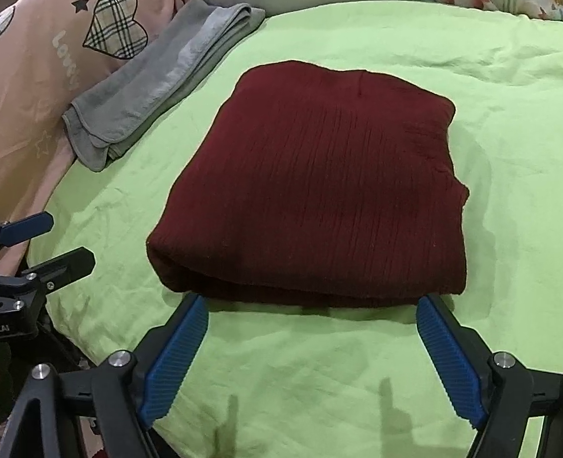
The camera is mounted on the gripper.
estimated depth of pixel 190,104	49 cm
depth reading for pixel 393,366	16 cm
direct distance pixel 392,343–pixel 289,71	28 cm
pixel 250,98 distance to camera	27 cm
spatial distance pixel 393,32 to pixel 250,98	28 cm
